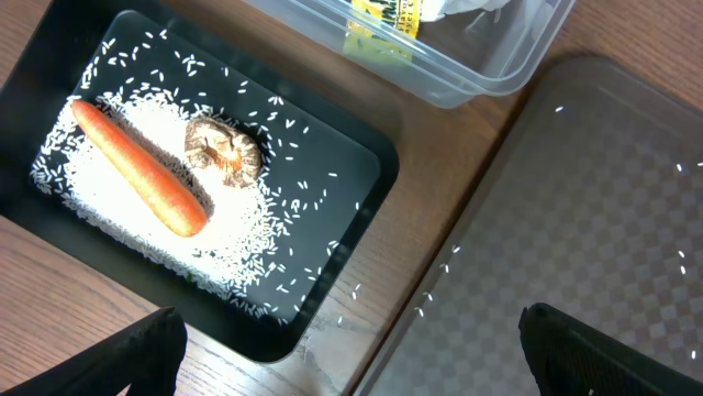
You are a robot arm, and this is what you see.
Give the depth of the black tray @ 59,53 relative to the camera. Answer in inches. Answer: 10.6 in
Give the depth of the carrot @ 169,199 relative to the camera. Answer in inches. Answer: 10.3 in
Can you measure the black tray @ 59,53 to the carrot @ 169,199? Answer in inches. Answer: 5.6 in
